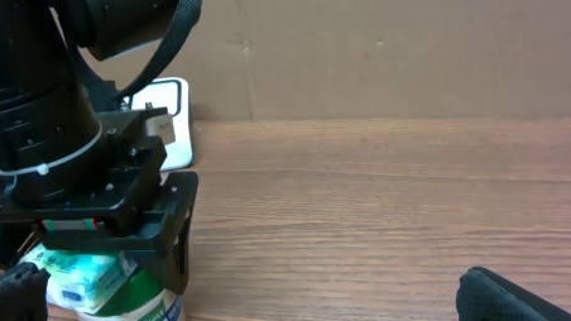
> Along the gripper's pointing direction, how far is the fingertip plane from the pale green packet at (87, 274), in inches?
3.7
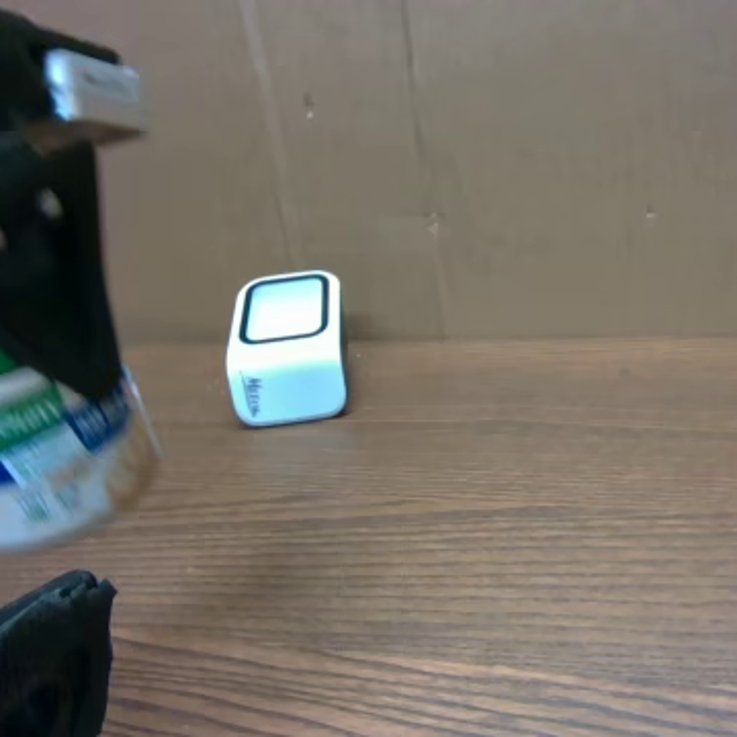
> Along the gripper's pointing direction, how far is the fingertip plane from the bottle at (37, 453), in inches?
3.8
